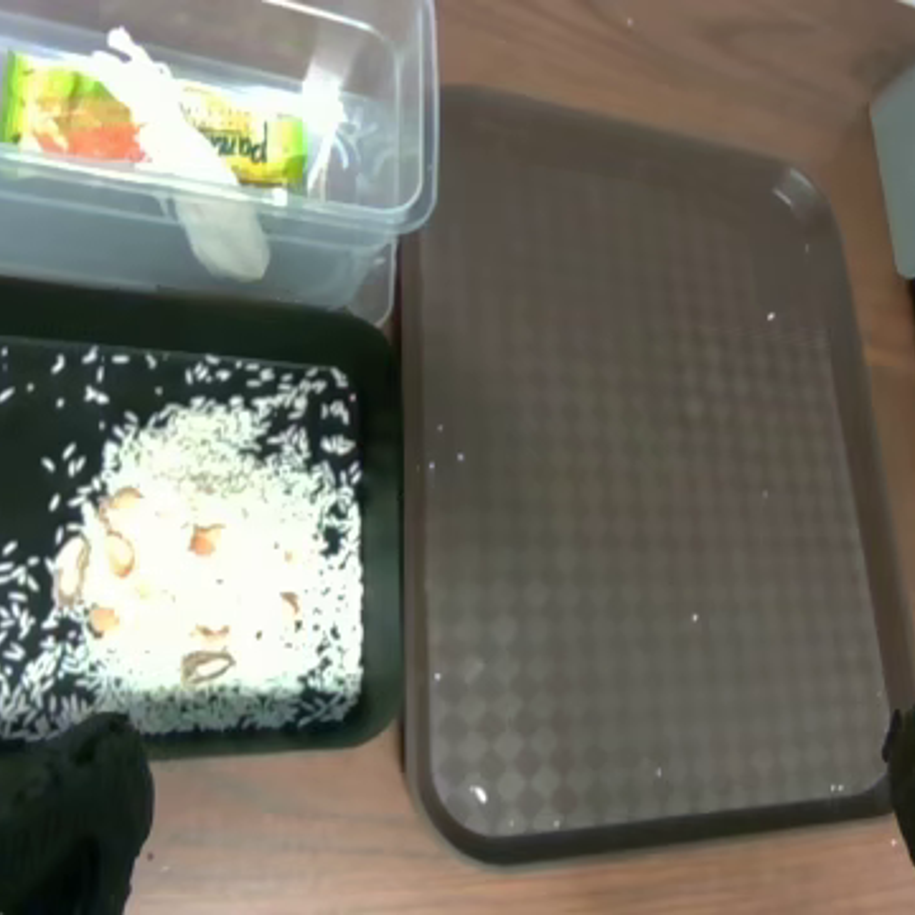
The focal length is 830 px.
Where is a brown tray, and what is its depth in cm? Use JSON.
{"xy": [662, 646], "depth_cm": 42.4}
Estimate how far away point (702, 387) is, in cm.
48.2
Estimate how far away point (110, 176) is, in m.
0.289
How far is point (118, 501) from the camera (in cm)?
34.6
